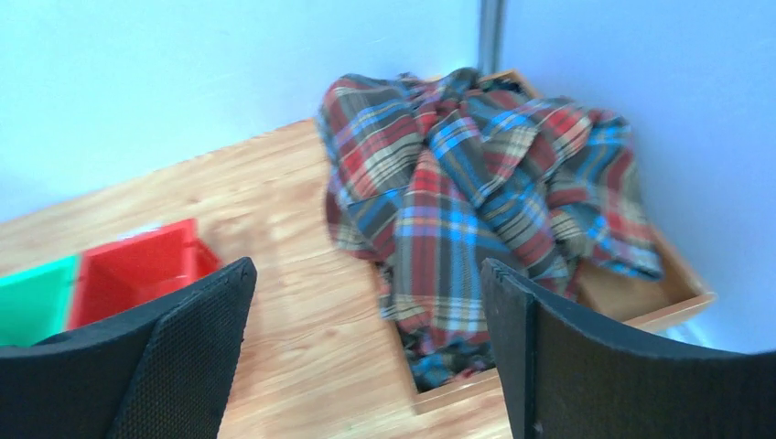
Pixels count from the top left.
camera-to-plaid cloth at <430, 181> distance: 29.0 cm
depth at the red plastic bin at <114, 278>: 41.8 cm
